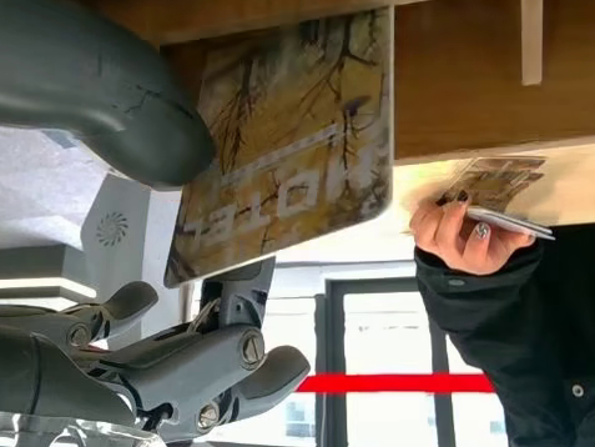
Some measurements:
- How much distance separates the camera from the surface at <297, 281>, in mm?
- 4324 mm
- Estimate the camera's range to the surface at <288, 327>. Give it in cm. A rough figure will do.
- 450 cm
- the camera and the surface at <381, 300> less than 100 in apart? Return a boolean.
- false
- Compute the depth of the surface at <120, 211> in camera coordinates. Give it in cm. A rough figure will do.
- 138 cm
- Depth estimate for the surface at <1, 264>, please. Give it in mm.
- 3676 mm
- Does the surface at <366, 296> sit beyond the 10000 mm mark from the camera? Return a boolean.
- false
